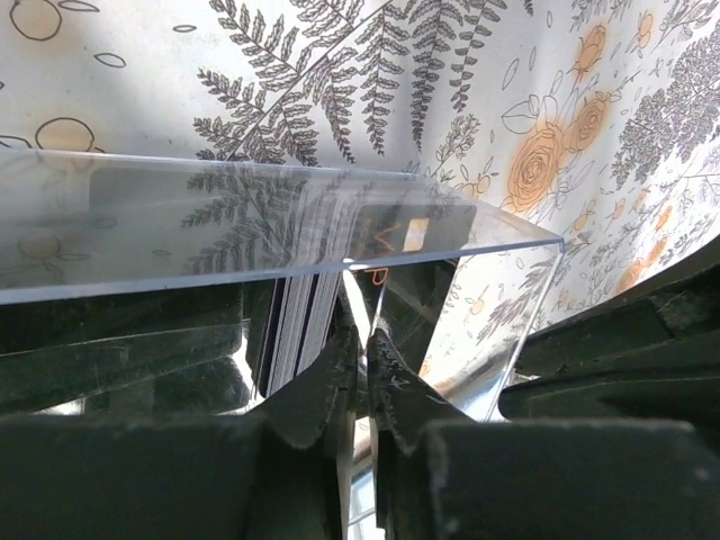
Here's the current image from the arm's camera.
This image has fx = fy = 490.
(1) how far is the point at [556, 205] from the point at [294, 249] in real life
Report lengths in centimetres. Round it. Don't use digits.
Solution: twenty centimetres
(2) The point at [147, 251] or the point at [556, 205], which one's closer?
Solution: the point at [147, 251]
(3) How far is the point at [177, 362] from me, looking through this camera (centimetres)? Round it. Don't use digits.
Solution: fifteen centimetres
(4) From where this photo was taken, how far away is the point at [468, 100] (centimetres)? Round it. Don't use digits.
Solution: eighteen centimetres
